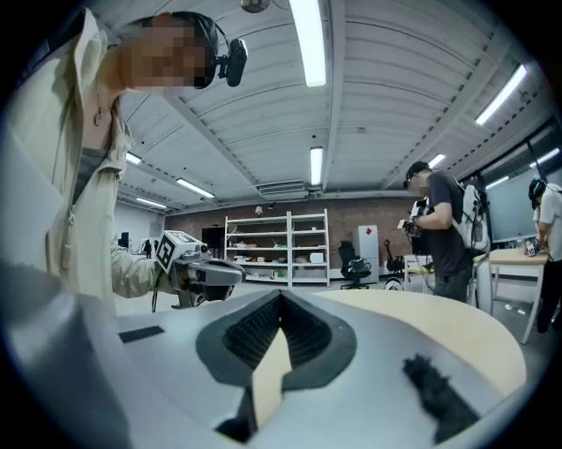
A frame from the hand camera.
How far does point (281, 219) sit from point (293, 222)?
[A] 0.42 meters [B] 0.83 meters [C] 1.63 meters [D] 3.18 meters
A
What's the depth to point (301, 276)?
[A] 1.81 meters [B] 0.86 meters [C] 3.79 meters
C
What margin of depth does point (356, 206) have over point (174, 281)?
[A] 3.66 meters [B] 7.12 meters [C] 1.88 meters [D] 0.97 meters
A
